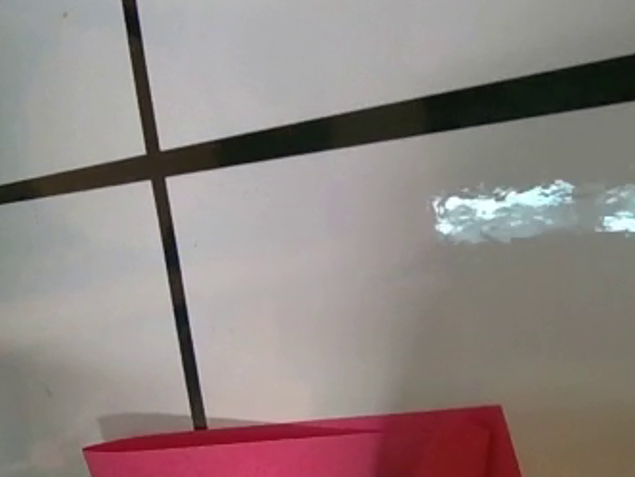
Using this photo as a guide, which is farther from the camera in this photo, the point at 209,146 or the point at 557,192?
the point at 209,146

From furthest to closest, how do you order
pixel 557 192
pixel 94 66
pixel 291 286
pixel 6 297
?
pixel 6 297 > pixel 94 66 > pixel 291 286 > pixel 557 192

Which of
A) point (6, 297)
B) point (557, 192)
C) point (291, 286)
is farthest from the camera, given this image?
point (6, 297)

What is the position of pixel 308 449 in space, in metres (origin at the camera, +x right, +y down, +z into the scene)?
(-0.001, 0.028, 0.102)

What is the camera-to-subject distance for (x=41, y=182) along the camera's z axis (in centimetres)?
14.7

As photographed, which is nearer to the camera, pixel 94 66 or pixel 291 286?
pixel 291 286

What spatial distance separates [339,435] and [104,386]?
0.062 meters

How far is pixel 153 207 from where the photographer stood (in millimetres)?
120

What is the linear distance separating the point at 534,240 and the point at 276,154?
38 millimetres

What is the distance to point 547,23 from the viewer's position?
69 millimetres

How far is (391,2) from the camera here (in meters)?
0.081

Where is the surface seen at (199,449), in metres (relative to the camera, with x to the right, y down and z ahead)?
(-0.018, 0.033, 0.119)

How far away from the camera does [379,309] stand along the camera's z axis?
9.0 centimetres

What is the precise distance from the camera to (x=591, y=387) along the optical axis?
72 mm

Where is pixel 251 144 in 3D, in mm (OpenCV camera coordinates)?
(-9, -12, 101)

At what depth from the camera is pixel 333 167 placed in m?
0.091

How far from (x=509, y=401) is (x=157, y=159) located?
0.066 metres

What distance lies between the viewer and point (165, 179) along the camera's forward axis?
117mm

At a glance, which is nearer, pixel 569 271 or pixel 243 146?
pixel 569 271

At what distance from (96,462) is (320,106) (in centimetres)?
8.7

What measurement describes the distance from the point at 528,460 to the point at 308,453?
0.034m

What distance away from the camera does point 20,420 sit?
6.92 inches
